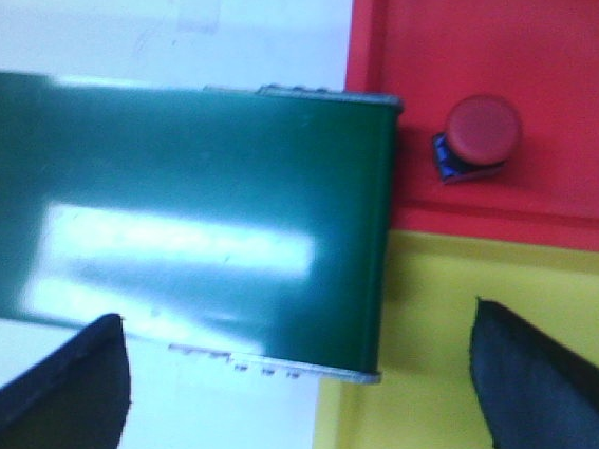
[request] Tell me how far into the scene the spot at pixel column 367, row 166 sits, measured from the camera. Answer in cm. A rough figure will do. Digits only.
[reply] 28
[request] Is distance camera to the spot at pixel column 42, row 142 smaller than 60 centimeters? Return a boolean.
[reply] true
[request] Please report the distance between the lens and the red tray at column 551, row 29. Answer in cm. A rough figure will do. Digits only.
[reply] 35
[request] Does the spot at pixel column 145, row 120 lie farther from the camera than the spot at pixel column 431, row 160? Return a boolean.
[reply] false
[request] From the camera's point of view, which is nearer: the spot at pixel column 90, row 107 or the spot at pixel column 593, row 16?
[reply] spot at pixel column 90, row 107
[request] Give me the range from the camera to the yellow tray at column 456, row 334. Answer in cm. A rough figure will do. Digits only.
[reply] 34
